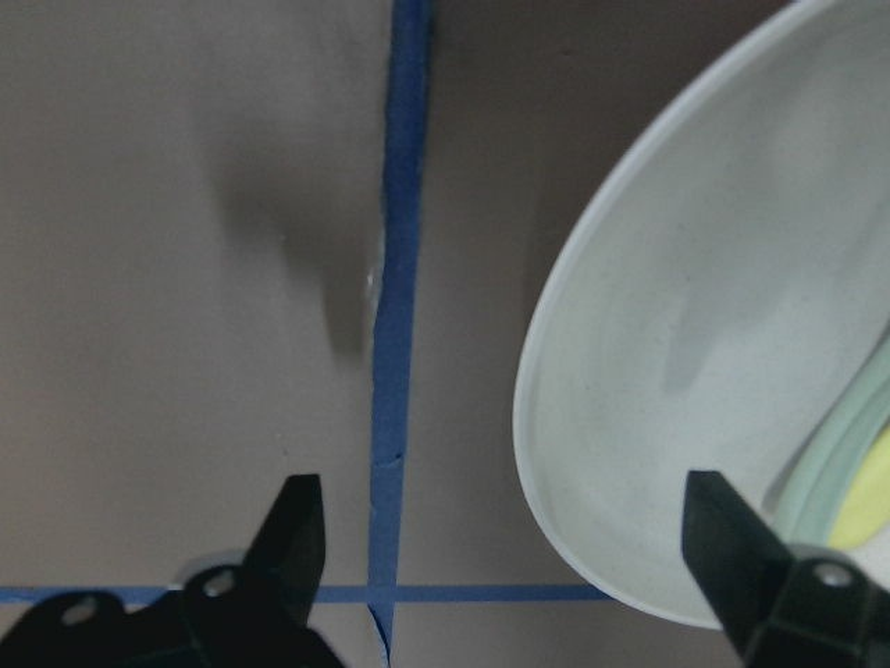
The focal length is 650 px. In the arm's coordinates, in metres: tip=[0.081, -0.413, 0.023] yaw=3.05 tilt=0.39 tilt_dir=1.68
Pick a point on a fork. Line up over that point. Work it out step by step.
Fork: pixel (868, 494)
Spot straight below the gripper: (490, 413)
Offset right in the picture: about 0.111 m
Offset up in the picture: about -0.029 m
Picture right, in the arm's axes = (cos(yaw), sin(yaw)) = (cos(3.05), sin(3.05)) = (-0.996, 0.091)
Picture up, in the arm's axes = (-sin(yaw), cos(yaw)) = (-0.091, -0.996)
Move = offset right * picture right + offset up * picture up = 0.111 * (-0.996, 0.091) + (-0.029) * (-0.091, -0.996) = (-0.108, 0.039) m
Target = tip + move = (0.081, -0.413) + (-0.108, 0.039) = (-0.027, -0.374) m
Distance to move = sqrt((-0.108)^2 + 0.039^2) = 0.115 m
Lined up before the move (within 0.02 m)? 0.115 >= 0.02, so no
